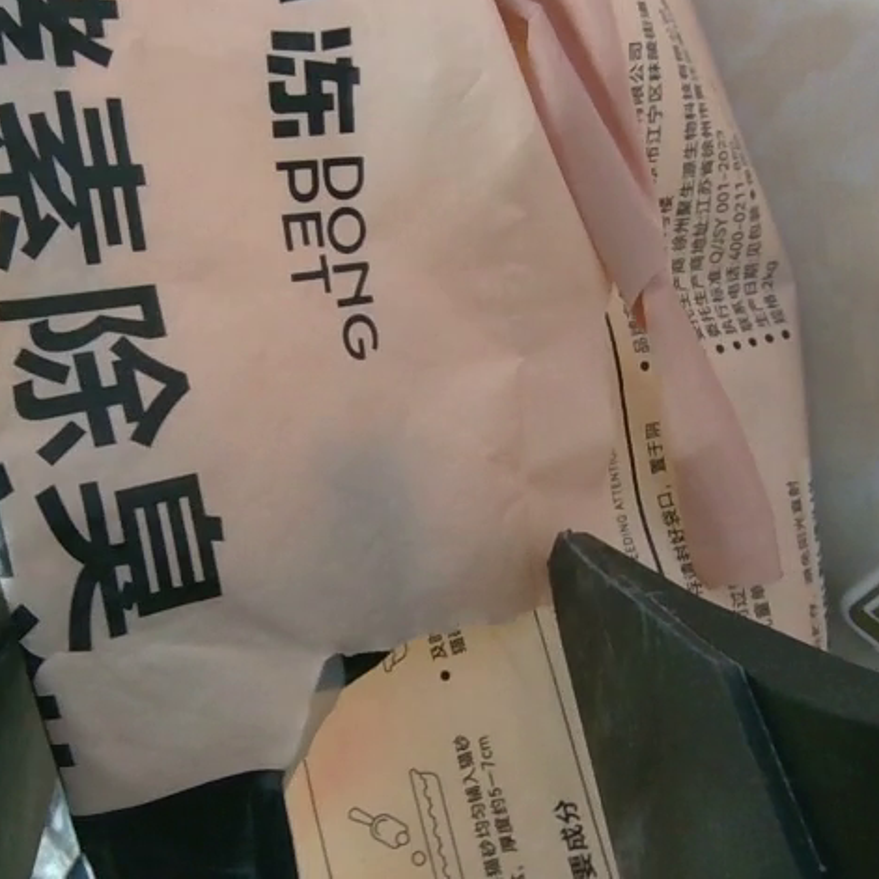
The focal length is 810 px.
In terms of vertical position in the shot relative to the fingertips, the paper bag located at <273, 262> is further up.
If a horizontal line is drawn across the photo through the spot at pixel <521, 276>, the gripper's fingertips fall below it.
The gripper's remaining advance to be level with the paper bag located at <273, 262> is 0.9 centimetres.
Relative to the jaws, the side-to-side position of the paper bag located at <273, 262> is 0.7 centimetres to the left.
